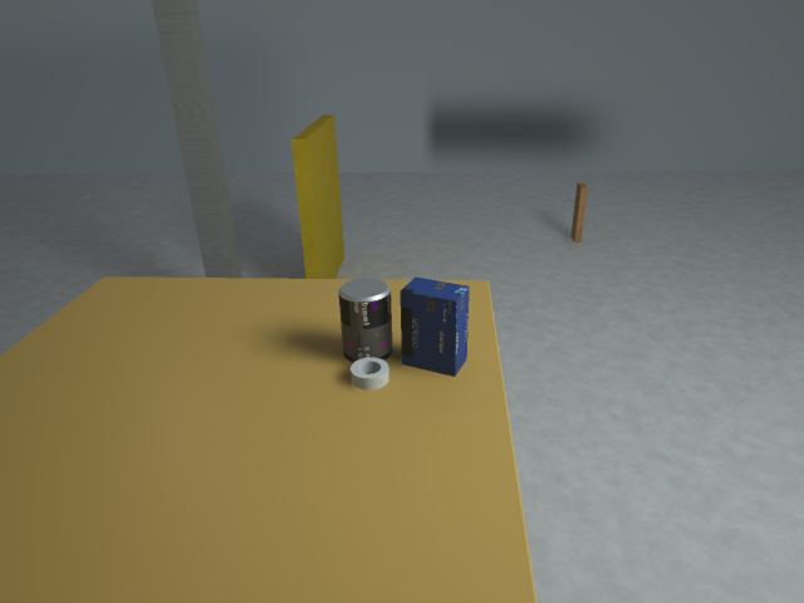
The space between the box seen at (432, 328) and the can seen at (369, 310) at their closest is 0.9 inches.
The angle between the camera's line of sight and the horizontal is 27°.
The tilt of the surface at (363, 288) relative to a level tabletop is 0°.
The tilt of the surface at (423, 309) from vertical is 0°.
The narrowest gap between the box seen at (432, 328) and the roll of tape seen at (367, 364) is 1.2 inches.
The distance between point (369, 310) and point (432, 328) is 3.5 inches.
